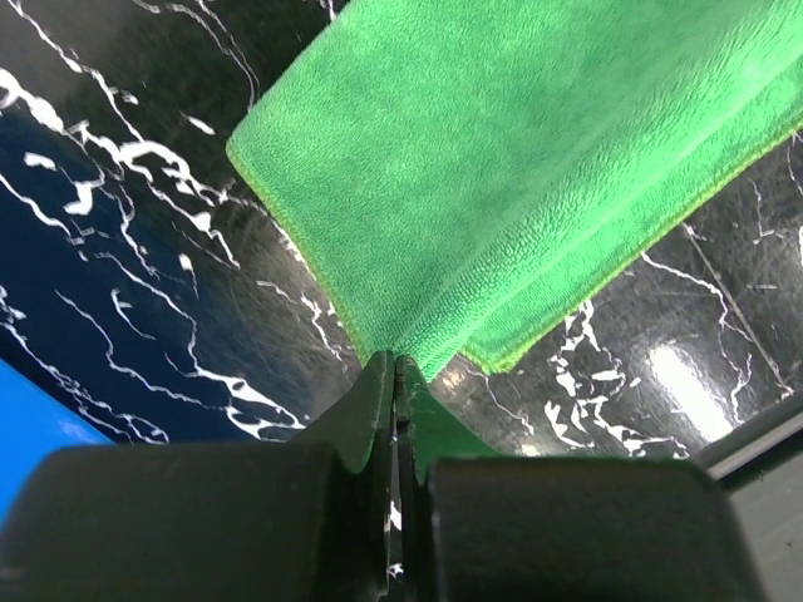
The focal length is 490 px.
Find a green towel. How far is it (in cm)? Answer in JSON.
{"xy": [464, 159], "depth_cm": 17.4}
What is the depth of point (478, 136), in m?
0.175
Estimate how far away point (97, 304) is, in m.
0.223
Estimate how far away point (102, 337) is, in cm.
22.9
